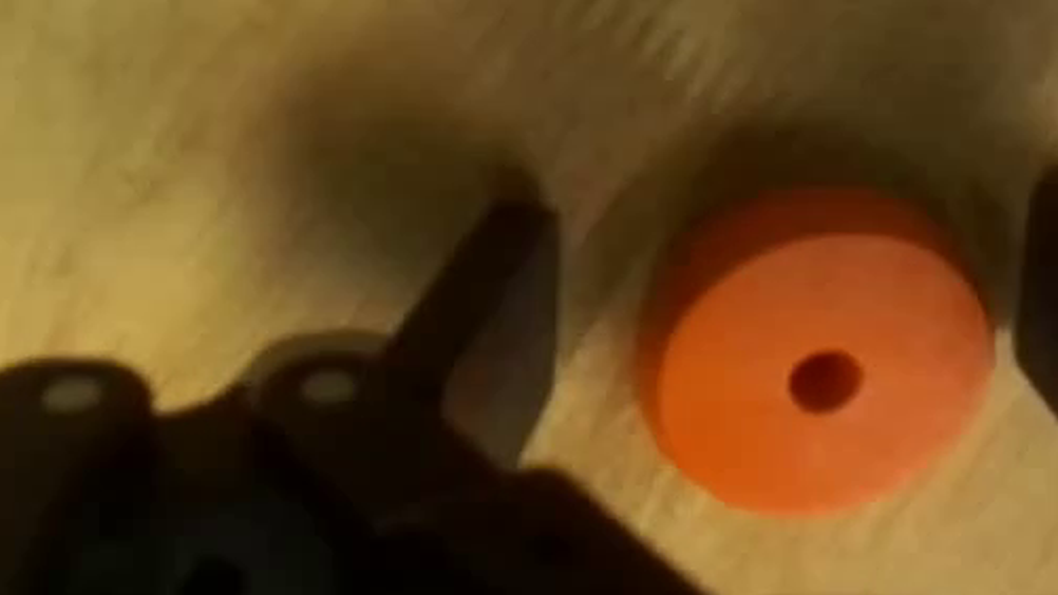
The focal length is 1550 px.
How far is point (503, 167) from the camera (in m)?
0.157
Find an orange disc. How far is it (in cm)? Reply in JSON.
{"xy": [820, 330], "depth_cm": 15.4}
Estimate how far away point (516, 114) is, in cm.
15.4
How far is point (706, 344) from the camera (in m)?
0.154
